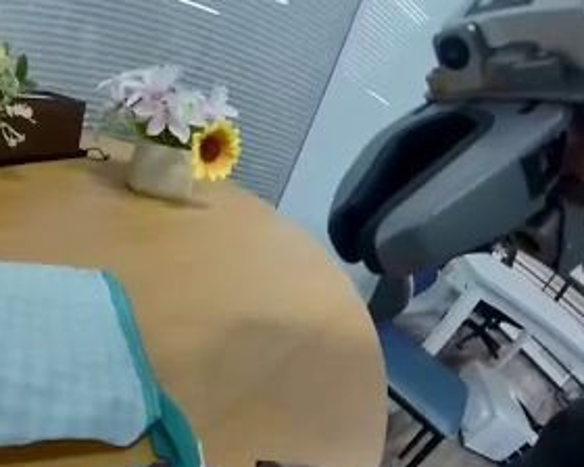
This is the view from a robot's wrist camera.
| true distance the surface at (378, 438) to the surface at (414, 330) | 232.1 centimeters |
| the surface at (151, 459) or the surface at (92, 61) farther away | The surface at (92, 61) |
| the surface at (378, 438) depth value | 20.4 centimeters |
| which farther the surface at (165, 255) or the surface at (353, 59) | The surface at (353, 59) |
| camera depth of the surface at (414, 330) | 228.9 centimeters |
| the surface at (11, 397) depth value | 8.9 centimeters |
